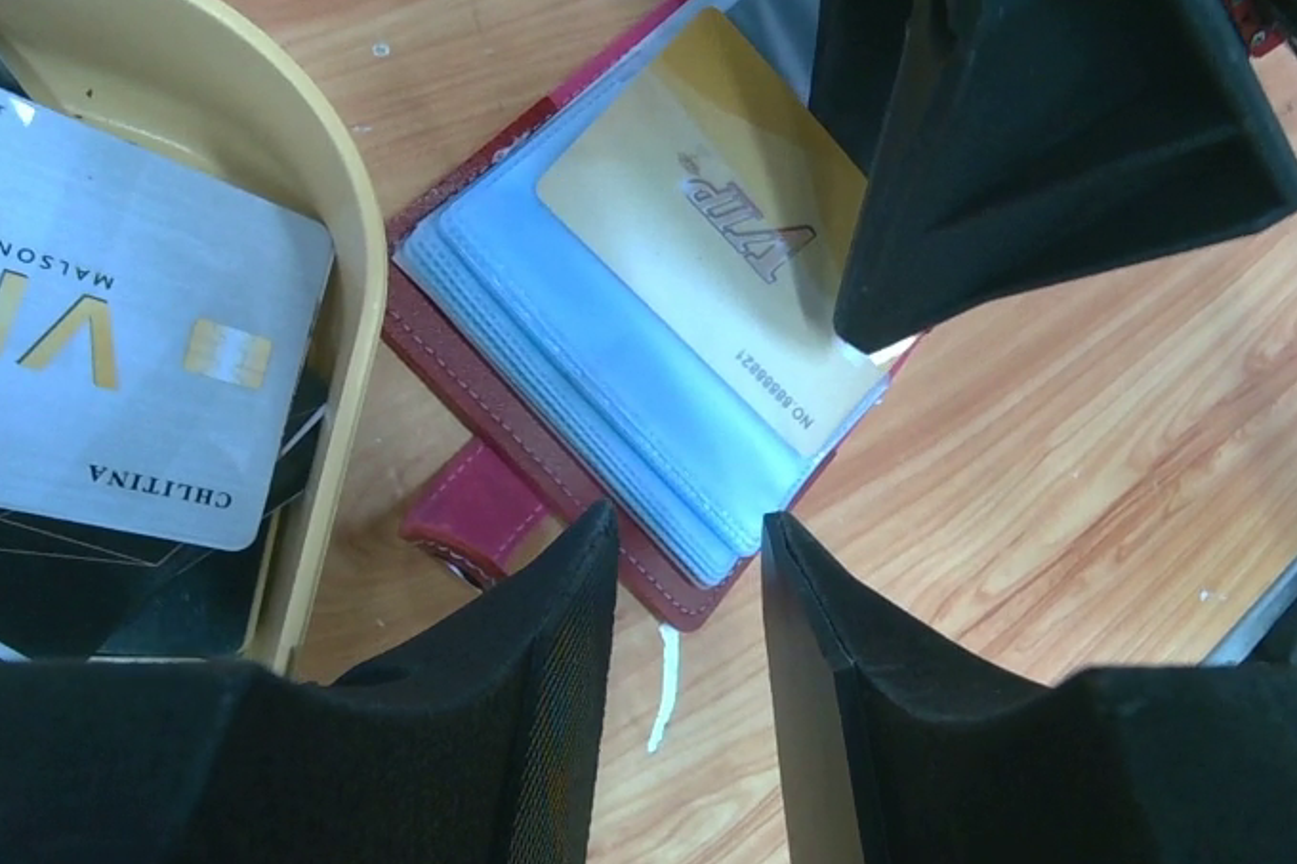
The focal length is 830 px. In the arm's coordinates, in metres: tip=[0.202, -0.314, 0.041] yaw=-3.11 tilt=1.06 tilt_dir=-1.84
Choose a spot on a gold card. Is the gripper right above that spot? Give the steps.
Gold card: at (704, 187)
Where the gripper would land: (639, 526)
Error right in the picture ~ 0.010 m
Error up in the picture ~ 0.072 m
Picture right, in the arm's axes = (cos(yaw), sin(yaw)) = (cos(-3.11), sin(-3.11)) = (-1.000, -0.032)
Picture up, in the arm's axes = (-sin(yaw), cos(yaw)) = (0.032, -1.000)
Move = error right * picture right + error up * picture up = 0.010 * (-1.000, -0.032) + 0.072 * (0.032, -1.000) = (-0.008, -0.072) m
Goal = tip + move = (0.202, -0.314) + (-0.008, -0.072) = (0.194, -0.386) m
Distance to move = sqrt((-0.008)**2 + (-0.072)**2) = 0.072 m
Lined up (within 0.02 m)? 0.072 >= 0.02, so no
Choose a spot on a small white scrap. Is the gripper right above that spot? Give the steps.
Small white scrap: at (670, 636)
Where the gripper would land: (639, 526)
Error right in the picture ~ 0.013 m
Error up in the picture ~ -0.024 m
Picture right, in the arm's axes = (cos(yaw), sin(yaw)) = (cos(-3.11), sin(-3.11)) = (-1.000, -0.032)
Picture up, in the arm's axes = (-sin(yaw), cos(yaw)) = (0.032, -1.000)
Move = error right * picture right + error up * picture up = 0.013 * (-1.000, -0.032) + (-0.024) * (0.032, -1.000) = (-0.014, 0.024) m
Goal = tip + move = (0.202, -0.314) + (-0.014, 0.024) = (0.188, -0.290) m
Distance to move = sqrt((-0.014)**2 + 0.024**2) = 0.028 m
Lined up (within 0.02 m)? 0.028 >= 0.02, so no
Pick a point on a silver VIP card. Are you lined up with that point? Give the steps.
Silver VIP card: at (98, 288)
Where the gripper would land: (639, 526)
Error right in the picture ~ -0.092 m
Error up in the picture ~ 0.031 m
Picture right, in the arm's axes = (cos(yaw), sin(yaw)) = (cos(-3.11), sin(-3.11)) = (-1.000, -0.032)
Picture up, in the arm's axes = (-sin(yaw), cos(yaw)) = (0.032, -1.000)
Move = error right * picture right + error up * picture up = -0.092 * (-1.000, -0.032) + 0.031 * (0.032, -1.000) = (0.093, -0.028) m
Goal = tip + move = (0.202, -0.314) + (0.093, -0.028) = (0.295, -0.342) m
Distance to move = sqrt(0.093**2 + (-0.028)**2) = 0.097 m
Lined up (within 0.02 m)? 0.097 >= 0.02, so no
